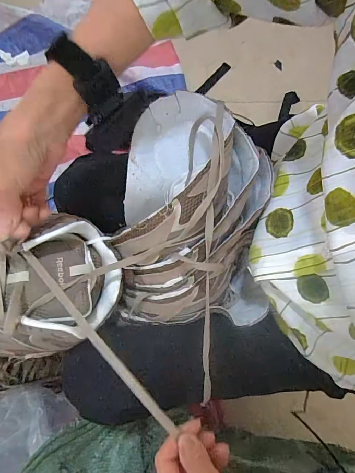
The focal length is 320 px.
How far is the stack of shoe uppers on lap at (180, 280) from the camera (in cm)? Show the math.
Edges: (213, 100), (205, 399)
Actual span ≈ 33.8 cm
Span in the image = √((213 − 205)² + (399 − 100)²) = 299 px
Depth = focal length × actual span ÷ span in the image = 320 × 33.8 ÷ 299 = 36.2 cm
